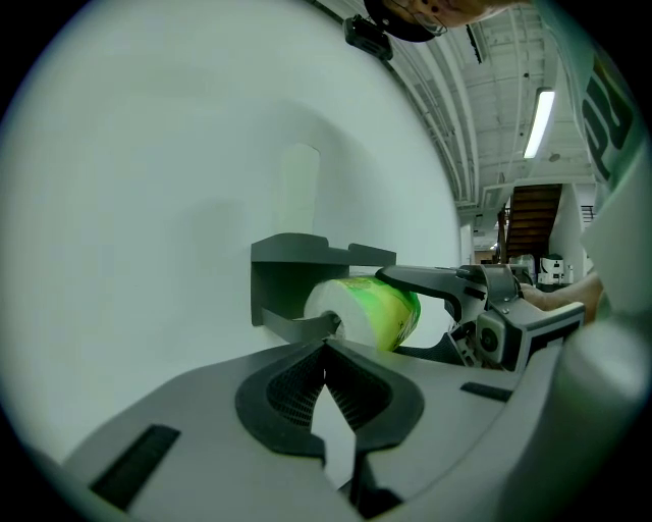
Depth of the spot at pixel x=259, y=277 from the viewer? Use inches. Answer: 6.8 in from the camera.
Please identify which of the spot at pixel x=271, y=357 and the spot at pixel x=344, y=222 is nearest the camera. Answer: Looks like the spot at pixel x=271, y=357.
Report the depth value at the spot at pixel x=218, y=257. Use inches. Answer: I'd estimate 5.7 in.
hey which is further back, the spot at pixel x=235, y=387 or the spot at pixel x=422, y=152 Answer: It would be the spot at pixel x=422, y=152.
What's the depth to the spot at pixel x=304, y=143? Use inches. Answer: I'd say 8.2 in.
